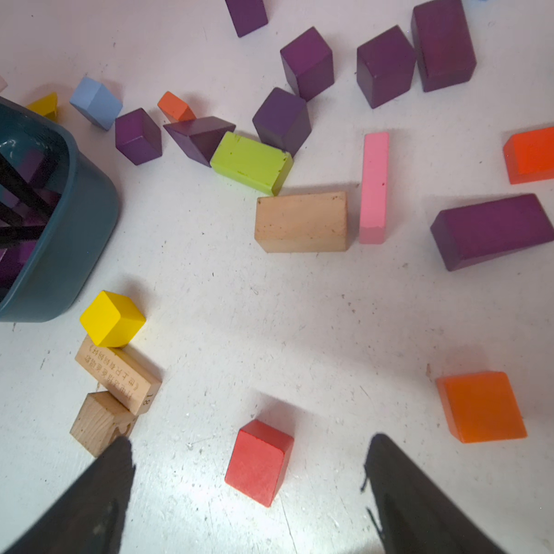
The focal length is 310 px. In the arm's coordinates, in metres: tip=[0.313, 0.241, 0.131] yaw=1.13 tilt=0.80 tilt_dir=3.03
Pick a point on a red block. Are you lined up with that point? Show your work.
Red block: pixel (262, 448)
Spot straight below the gripper: (308, 411)
Error right in the image ≈ -0.024 m
Error up in the image ≈ -0.018 m
Image right, in the arm's axes = (cos(yaw), sin(yaw)) = (cos(1.13), sin(1.13)) = (0.427, 0.904)
Image up, in the arm's axes = (-sin(yaw), cos(yaw)) = (-0.904, 0.427)
Move = error right × image right + error up × image up = -0.024 × (0.427, 0.904) + (-0.018) × (-0.904, 0.427) = (0.006, -0.029) m
New position = tip + move = (0.313, 0.241) + (0.006, -0.029) = (0.319, 0.212) m
Distance to move = √(0.006² + (-0.029)²) = 0.030 m
Lined up (within 0.02 m)? 0.030 ≥ 0.02, so no
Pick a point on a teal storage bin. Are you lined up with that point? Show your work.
Teal storage bin: pixel (50, 281)
Spot straight below the gripper: (308, 411)
Error right in the image ≈ -0.198 m
Error up in the image ≈ 0.088 m
Image right, in the arm's axes = (cos(yaw), sin(yaw)) = (cos(1.13), sin(1.13)) = (0.427, 0.904)
Image up, in the arm's axes = (-sin(yaw), cos(yaw)) = (-0.904, 0.427)
Move = error right × image right + error up × image up = -0.198 × (0.427, 0.904) + 0.088 × (-0.904, 0.427) = (-0.164, -0.141) m
New position = tip + move = (0.313, 0.241) + (-0.164, -0.141) = (0.149, 0.100) m
Distance to move = √((-0.164)² + (-0.141)²) = 0.216 m
Lined up (within 0.02 m)? 0.216 ≥ 0.02, so no
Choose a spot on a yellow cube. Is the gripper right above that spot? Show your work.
Yellow cube: pixel (111, 320)
Spot straight below the gripper: (308, 411)
Error right in the image ≈ -0.142 m
Error up in the image ≈ 0.058 m
Image right, in the arm's axes = (cos(yaw), sin(yaw)) = (cos(1.13), sin(1.13)) = (0.427, 0.904)
Image up, in the arm's axes = (-sin(yaw), cos(yaw)) = (-0.904, 0.427)
Move = error right × image right + error up × image up = -0.142 × (0.427, 0.904) + 0.058 × (-0.904, 0.427) = (-0.113, -0.104) m
New position = tip + move = (0.313, 0.241) + (-0.113, -0.104) = (0.200, 0.137) m
Distance to move = √((-0.113)² + (-0.104)²) = 0.154 m
Lined up (within 0.02 m)? 0.154 ≥ 0.02, so no
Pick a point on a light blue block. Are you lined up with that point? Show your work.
Light blue block: pixel (96, 102)
Spot straight below the gripper: (308, 411)
Error right in the image ≈ -0.193 m
Error up in the image ≈ 0.262 m
Image right, in the arm's axes = (cos(yaw), sin(yaw)) = (cos(1.13), sin(1.13)) = (0.427, 0.904)
Image up, in the arm's axes = (-sin(yaw), cos(yaw)) = (-0.904, 0.427)
Move = error right × image right + error up × image up = -0.193 × (0.427, 0.904) + 0.262 × (-0.904, 0.427) = (-0.319, -0.063) m
New position = tip + move = (0.313, 0.241) + (-0.319, -0.063) = (-0.006, 0.178) m
Distance to move = √((-0.319)² + (-0.063)²) = 0.325 m
Lined up (within 0.02 m)? 0.325 ≥ 0.02, so no
